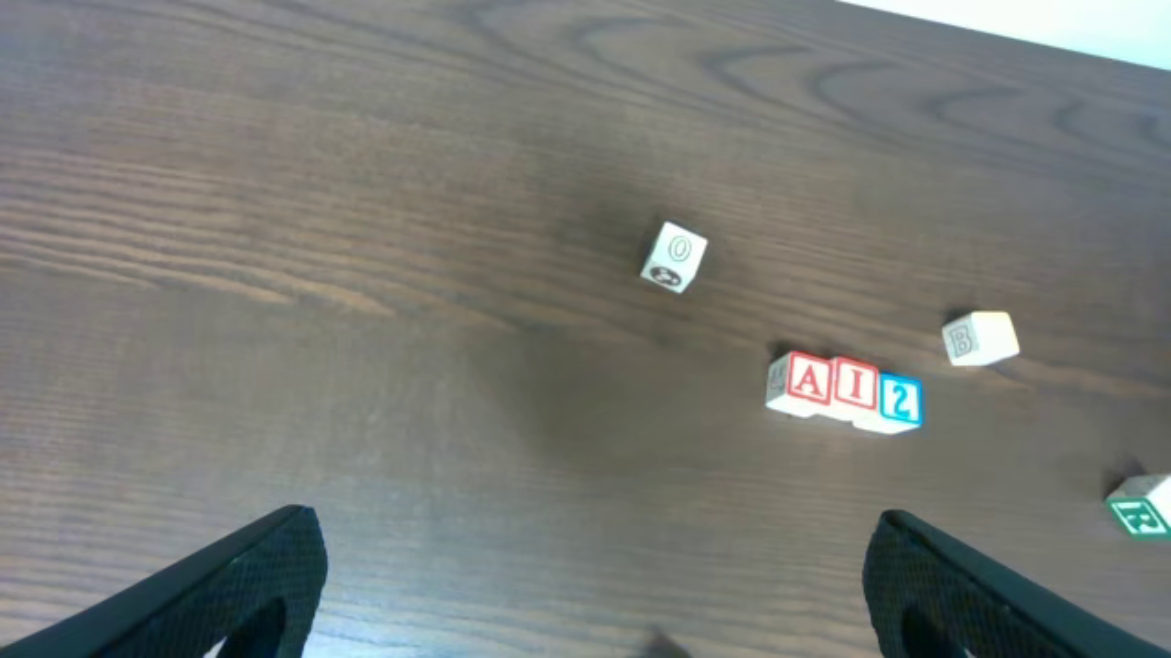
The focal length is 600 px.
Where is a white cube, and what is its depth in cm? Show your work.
Pixel: (981, 344)
Edge pixels: (971, 313), (988, 362)
Size in pixels = √((988 - 971)² + (362 - 313)²) = 52 px
Actual size ≈ 3.5 cm
Depth = focal length × actual size / size in pixels = 600 × 3.5 / 52 = 40.4 cm
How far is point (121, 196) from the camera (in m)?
0.357
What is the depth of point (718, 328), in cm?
39.8
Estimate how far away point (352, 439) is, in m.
0.335
